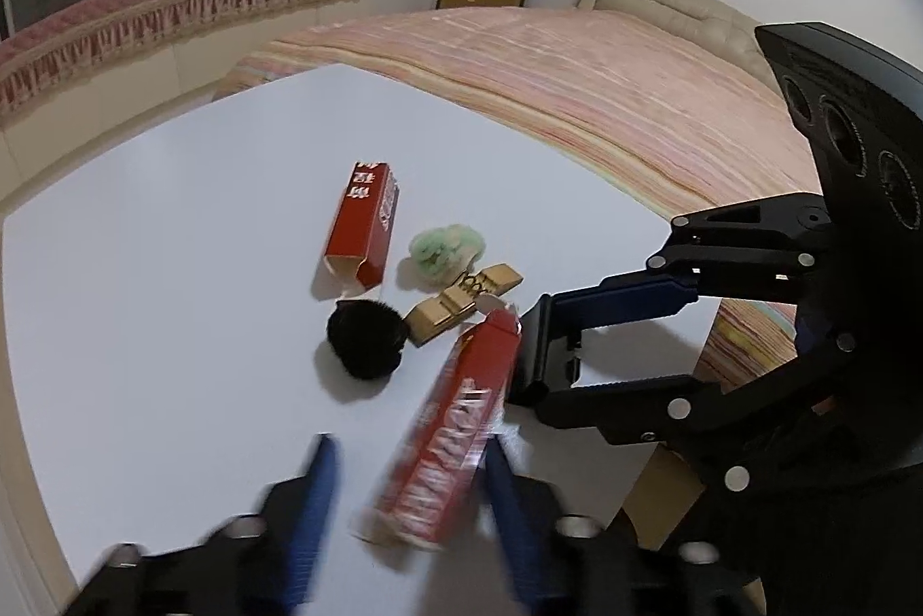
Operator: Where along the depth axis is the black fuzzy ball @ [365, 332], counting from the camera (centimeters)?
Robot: 13.5
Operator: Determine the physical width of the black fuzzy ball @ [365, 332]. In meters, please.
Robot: 0.026
